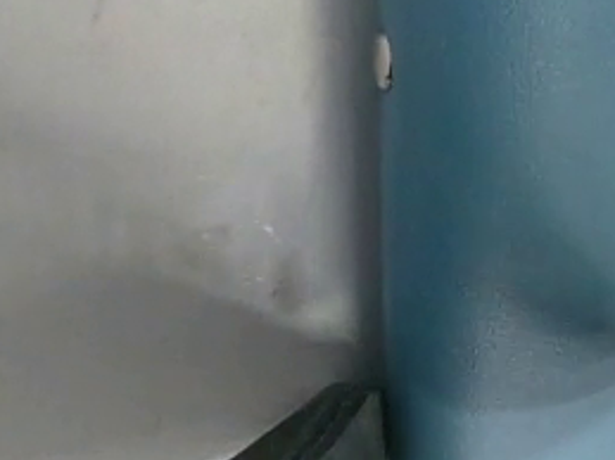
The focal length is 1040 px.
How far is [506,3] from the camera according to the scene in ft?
0.339

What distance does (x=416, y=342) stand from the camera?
13.2cm

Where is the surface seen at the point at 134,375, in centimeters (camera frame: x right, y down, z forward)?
(-1.9, 1.7, 12.6)

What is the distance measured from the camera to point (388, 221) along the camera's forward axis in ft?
0.416

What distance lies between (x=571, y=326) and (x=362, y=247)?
0.030 meters

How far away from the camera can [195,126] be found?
0.373 feet

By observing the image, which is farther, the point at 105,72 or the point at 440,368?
the point at 440,368

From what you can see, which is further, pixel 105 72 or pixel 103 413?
pixel 103 413

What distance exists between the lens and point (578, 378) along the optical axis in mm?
144

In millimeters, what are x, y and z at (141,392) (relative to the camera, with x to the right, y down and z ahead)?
(-19, 19, 128)

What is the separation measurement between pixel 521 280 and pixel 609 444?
4.8 centimetres

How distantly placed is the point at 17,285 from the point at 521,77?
5.5 centimetres

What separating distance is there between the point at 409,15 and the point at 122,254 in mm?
40

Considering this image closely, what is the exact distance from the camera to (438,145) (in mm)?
115

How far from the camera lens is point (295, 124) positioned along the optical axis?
0.121m

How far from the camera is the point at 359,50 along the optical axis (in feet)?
0.398

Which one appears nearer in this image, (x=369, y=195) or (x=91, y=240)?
(x=91, y=240)

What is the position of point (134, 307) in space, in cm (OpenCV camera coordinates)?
(-1.8, 0.9, 12.1)

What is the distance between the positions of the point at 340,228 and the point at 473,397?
1.11 inches

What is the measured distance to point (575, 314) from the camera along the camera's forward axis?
0.442 ft
